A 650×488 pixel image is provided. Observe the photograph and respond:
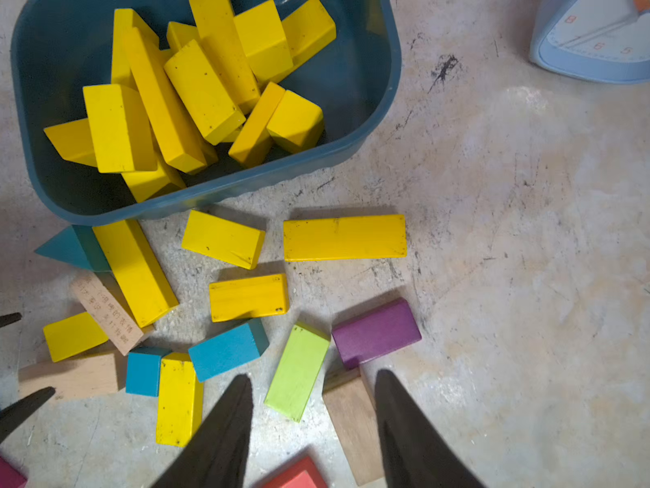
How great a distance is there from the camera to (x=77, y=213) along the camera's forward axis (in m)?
0.165

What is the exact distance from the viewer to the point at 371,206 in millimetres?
219

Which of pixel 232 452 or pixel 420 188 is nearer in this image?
pixel 232 452

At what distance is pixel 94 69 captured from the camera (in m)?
0.216

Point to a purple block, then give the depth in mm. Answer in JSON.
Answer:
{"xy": [376, 331], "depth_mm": 201}

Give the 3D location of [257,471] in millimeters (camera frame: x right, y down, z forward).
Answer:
(-54, 167, 215)

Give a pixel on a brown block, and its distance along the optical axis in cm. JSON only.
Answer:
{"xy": [353, 422], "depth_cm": 18.4}

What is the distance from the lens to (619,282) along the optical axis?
0.207 meters

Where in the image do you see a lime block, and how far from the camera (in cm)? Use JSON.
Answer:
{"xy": [297, 372], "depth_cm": 20.2}

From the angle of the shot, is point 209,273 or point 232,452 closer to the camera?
point 232,452

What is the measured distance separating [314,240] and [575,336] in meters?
0.198

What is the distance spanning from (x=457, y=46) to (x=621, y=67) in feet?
0.350

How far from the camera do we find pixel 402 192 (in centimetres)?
21.8

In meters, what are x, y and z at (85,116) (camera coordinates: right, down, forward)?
(-0.195, -0.097, 0.210)

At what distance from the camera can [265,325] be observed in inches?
8.65

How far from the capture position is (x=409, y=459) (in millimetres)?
63

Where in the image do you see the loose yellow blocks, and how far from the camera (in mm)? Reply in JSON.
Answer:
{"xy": [249, 296], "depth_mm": 207}

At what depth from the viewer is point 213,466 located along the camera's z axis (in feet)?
0.206

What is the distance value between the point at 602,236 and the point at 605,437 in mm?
132

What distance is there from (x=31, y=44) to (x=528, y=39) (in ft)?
1.195

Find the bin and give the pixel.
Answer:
(213, 194)

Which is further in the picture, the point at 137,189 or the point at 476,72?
the point at 476,72
